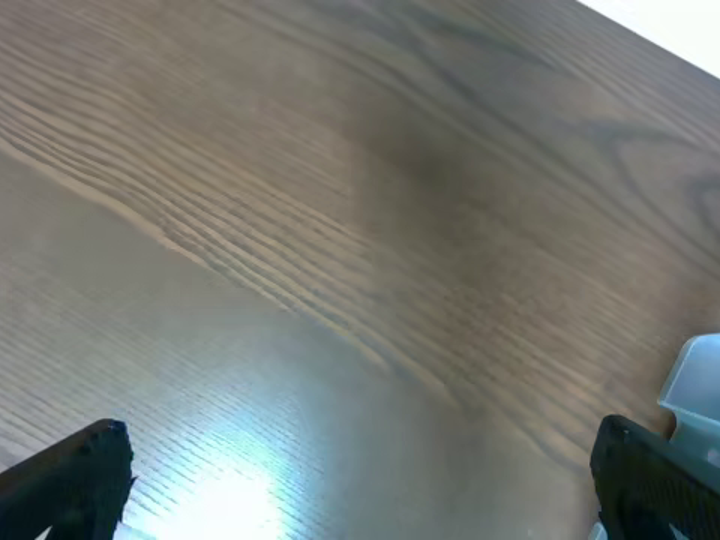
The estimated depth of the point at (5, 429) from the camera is 35 cm.
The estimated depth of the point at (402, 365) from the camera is 38 cm.
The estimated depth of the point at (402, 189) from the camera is 39 cm.
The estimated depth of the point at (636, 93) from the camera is 42 cm.
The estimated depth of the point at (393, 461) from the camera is 37 cm.
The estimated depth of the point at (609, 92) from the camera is 41 cm.
